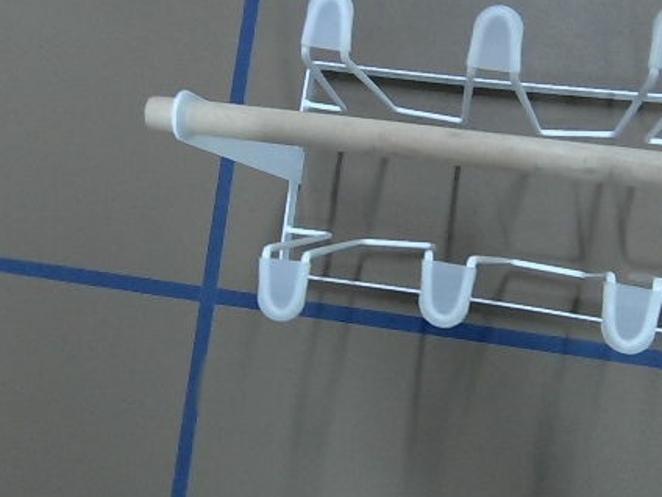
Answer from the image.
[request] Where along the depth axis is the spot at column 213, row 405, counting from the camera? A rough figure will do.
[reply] ~18 in
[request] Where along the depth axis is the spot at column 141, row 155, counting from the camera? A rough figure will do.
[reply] ~19 in
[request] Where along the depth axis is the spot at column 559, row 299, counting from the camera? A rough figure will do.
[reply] ~16 in
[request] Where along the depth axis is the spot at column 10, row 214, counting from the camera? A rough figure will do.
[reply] ~20 in
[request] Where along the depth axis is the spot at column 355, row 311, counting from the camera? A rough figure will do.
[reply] ~17 in
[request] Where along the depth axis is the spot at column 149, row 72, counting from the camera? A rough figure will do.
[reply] ~19 in
